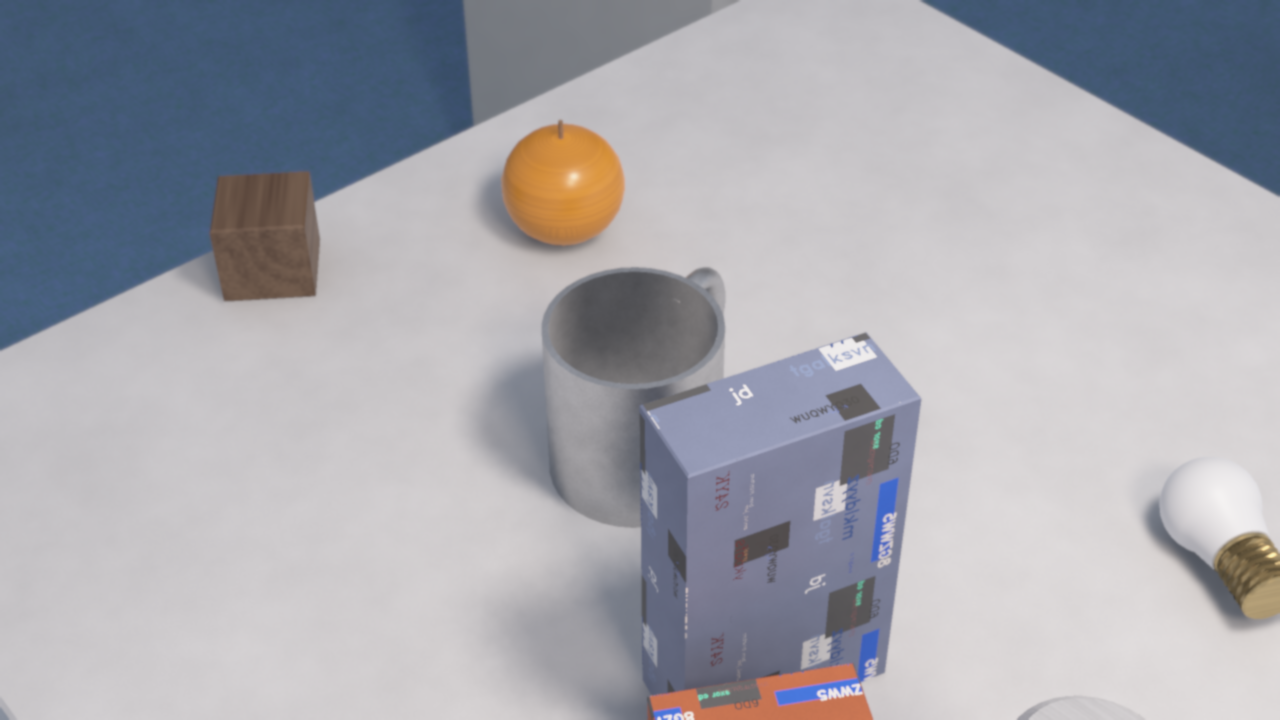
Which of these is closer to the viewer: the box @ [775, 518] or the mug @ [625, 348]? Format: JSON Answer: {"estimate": "box"}
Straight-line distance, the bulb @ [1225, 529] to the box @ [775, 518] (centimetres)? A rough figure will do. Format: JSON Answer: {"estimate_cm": 22}
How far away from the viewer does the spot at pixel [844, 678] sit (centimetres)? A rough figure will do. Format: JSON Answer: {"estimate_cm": 65}
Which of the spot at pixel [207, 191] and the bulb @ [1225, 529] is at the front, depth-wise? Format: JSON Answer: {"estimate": "bulb @ [1225, 529]"}
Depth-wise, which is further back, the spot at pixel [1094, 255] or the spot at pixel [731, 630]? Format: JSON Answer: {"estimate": "spot at pixel [1094, 255]"}
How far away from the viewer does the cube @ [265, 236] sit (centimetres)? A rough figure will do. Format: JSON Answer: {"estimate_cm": 88}
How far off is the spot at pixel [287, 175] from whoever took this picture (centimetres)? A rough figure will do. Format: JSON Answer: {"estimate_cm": 91}
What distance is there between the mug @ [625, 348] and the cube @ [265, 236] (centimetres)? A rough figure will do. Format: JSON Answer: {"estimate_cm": 19}
